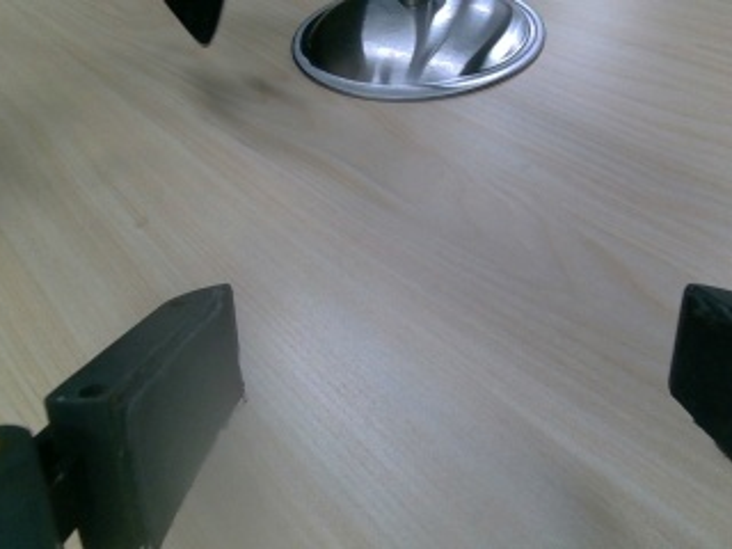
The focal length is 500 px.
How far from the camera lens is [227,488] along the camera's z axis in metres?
0.140

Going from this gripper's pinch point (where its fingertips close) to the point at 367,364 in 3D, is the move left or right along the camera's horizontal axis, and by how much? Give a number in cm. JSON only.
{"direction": "left", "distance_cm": 1.8}

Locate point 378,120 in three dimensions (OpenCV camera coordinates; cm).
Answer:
(0.7, -7.5, 24.3)

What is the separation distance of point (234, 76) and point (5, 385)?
192mm

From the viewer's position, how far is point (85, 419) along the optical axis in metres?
0.064

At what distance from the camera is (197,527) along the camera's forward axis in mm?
135

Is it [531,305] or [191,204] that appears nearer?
[531,305]

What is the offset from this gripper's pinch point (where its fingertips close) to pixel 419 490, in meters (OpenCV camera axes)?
(-0.005, 0.052, 0.022)

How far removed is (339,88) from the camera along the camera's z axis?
0.261 m

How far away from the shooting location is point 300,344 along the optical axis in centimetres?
16.7

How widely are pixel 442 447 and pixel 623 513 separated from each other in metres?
0.049

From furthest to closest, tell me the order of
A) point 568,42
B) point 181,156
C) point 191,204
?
point 568,42 > point 181,156 > point 191,204

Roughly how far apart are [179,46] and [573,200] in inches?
10.29

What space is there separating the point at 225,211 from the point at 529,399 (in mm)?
142

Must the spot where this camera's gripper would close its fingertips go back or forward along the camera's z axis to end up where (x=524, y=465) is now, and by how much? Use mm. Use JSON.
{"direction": "forward", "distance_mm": 21}

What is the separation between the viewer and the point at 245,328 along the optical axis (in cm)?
17.4

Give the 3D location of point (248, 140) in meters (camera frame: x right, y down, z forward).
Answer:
(-0.056, -0.064, 0.244)

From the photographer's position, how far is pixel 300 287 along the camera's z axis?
182 mm

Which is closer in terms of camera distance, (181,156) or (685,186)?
(685,186)

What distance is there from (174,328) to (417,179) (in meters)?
0.148

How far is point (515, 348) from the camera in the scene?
0.155 m

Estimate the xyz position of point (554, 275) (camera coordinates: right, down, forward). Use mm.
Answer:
(67, 0, 170)

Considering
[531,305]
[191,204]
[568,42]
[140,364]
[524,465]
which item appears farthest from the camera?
[568,42]

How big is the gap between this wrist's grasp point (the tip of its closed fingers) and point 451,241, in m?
0.079

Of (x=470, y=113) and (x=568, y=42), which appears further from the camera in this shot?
(x=568, y=42)

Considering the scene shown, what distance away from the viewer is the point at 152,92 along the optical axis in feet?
0.936

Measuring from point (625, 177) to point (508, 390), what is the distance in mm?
111
